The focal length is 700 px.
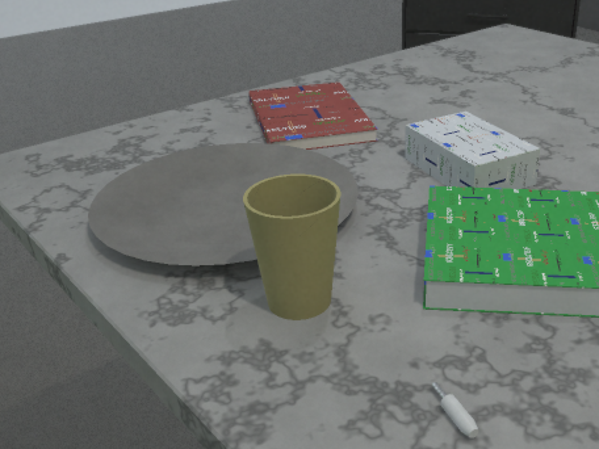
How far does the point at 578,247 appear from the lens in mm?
561

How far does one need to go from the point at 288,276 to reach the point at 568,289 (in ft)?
0.703

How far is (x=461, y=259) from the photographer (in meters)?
0.558

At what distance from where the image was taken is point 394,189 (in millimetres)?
735

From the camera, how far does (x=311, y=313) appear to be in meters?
0.549

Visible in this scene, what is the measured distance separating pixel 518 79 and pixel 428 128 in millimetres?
349

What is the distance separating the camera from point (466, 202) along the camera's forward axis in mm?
641

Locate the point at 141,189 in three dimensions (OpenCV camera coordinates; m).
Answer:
(-0.161, -0.036, 0.745)

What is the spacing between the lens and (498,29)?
1.301 meters

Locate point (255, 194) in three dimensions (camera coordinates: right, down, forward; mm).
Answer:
(-33, -23, 543)

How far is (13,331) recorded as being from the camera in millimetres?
1965

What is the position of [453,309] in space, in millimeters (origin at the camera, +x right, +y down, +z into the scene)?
(122, 67, 546)

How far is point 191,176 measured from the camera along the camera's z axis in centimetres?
77.6

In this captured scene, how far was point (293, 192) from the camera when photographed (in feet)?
1.836
